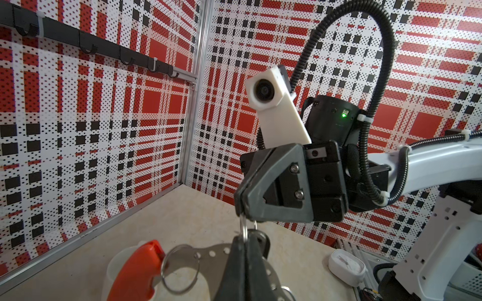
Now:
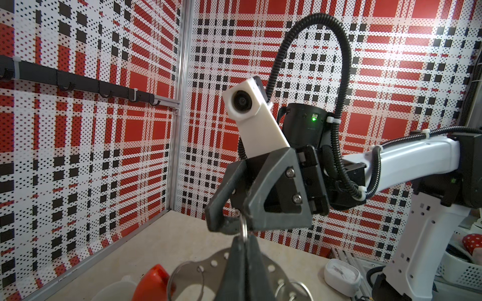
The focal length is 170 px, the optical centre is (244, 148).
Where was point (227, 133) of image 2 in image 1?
[243, 113]
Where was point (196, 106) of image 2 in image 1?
[213, 82]
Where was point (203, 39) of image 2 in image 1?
[227, 9]
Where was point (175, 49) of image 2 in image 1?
[196, 17]
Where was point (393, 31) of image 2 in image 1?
[445, 13]
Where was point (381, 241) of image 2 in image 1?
[390, 238]
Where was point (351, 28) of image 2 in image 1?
[395, 6]
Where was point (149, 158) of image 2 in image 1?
[165, 131]
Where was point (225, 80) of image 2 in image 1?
[246, 57]
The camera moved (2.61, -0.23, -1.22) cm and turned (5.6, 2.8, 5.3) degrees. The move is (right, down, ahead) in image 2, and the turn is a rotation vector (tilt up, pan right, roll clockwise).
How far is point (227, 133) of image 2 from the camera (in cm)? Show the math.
Same point in image 1: (243, 113)
Lens distortion: small
With the camera's turn undone = (243, 113) rotated by (-5.6, -2.8, -5.3) degrees = (232, 131)
Parallax in x = 232 − 227 = 5 px, too small to triangulate
Estimated depth ≈ 73.8 cm
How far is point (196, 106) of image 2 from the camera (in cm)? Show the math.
Same point in image 1: (213, 82)
Lens distortion: small
With the camera's turn undone = (213, 82) rotated by (-5.6, -2.8, -5.3) degrees = (200, 103)
Parallax in x = 200 − 196 = 4 px, too small to triangulate
Estimated depth ≈ 75.6 cm
